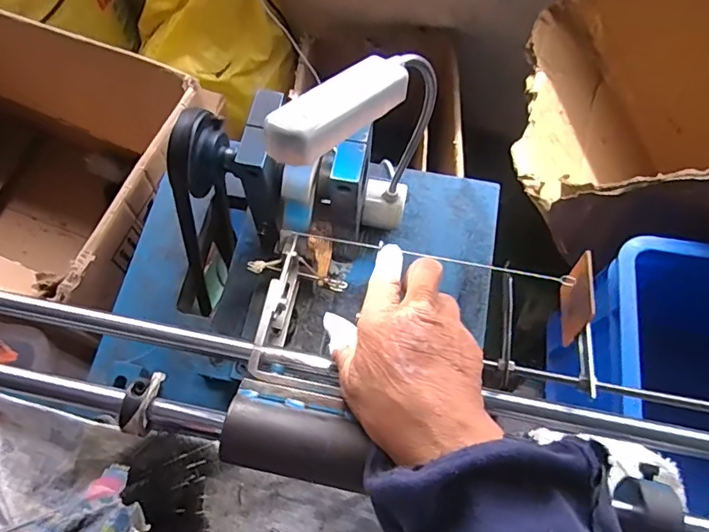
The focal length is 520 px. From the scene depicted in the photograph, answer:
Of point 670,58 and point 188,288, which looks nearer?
point 188,288

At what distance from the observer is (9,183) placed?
0.826 m

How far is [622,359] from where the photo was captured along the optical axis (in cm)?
54.3

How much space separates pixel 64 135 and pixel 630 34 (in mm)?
1055

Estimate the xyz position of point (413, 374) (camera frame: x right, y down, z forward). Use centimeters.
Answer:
(3.0, 5.6, 27.1)

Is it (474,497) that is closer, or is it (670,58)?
(474,497)

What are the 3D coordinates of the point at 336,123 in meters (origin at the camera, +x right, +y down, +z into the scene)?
(-0.008, -0.062, 0.227)

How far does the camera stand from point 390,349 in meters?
0.279

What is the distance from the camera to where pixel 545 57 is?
33.83 inches

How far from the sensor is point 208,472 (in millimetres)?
379

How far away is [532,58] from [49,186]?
0.822 meters

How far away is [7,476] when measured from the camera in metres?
0.388

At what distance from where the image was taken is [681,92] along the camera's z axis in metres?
1.028

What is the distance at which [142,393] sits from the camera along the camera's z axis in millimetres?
301

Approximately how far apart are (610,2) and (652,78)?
169 mm

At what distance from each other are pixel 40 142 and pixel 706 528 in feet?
3.183

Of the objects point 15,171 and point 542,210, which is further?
point 15,171

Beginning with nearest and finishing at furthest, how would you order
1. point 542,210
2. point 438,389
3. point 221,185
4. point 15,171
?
1. point 438,389
2. point 221,185
3. point 542,210
4. point 15,171

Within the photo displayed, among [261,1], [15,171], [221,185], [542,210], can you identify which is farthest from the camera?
[261,1]

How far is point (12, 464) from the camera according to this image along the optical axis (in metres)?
0.390

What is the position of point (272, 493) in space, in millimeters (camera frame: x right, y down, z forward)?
(-63, 174, 391)

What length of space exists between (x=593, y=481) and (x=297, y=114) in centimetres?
22.1

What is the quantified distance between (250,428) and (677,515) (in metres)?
0.229
